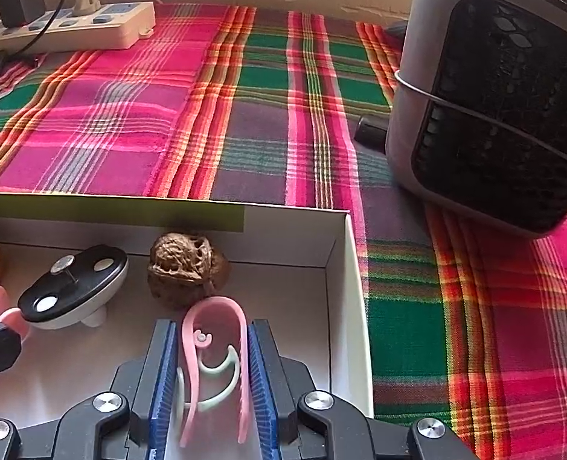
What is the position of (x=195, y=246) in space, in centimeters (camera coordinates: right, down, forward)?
(-3.1, 0.6, 12.8)

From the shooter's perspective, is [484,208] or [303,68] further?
[303,68]

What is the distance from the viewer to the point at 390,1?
1.267ft

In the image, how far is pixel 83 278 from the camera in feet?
0.38

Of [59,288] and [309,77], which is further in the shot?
[309,77]

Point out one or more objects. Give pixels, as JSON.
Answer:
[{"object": "grey fan heater", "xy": [513, 93]}]

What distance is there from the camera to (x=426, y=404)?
0.413ft

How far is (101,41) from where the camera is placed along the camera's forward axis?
0.28 metres

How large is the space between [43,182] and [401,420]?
0.21 metres

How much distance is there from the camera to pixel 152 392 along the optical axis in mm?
78

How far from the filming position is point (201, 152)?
0.20 m

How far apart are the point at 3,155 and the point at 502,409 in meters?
0.30

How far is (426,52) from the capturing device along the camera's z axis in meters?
0.14

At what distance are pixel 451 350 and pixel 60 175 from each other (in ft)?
0.70

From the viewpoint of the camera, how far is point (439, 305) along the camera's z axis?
155 mm

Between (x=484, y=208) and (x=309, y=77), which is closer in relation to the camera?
(x=484, y=208)

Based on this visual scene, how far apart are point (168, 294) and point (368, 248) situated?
0.306ft

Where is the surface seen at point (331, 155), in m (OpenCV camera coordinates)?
(0.028, -0.042, 0.209)
